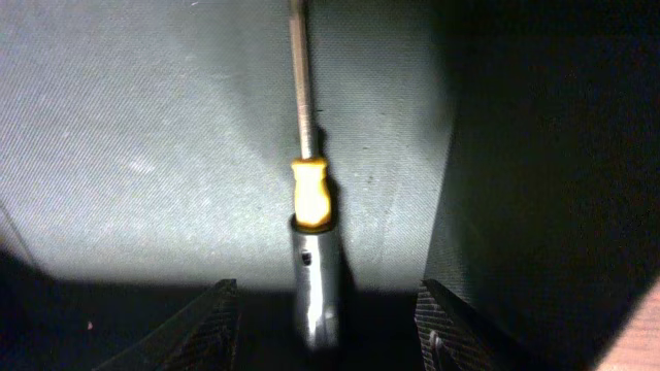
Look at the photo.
Prompt: please estimate depth for the spot at <261, 163>
Answer in cm. Roughly is fine. Tell me briefly.
Response: Estimated at 12 cm.

Prompt: What's the distance to the spot at <317, 211> from the camera position, in cm? Roughly is fine. Tell me briefly.
Response: Maybe 12 cm.

Prompt: From this vantage point, how far off is the spot at <303, 58>, in cm? Roughly is fine. Tell me briefly.
Response: It's 10 cm away.

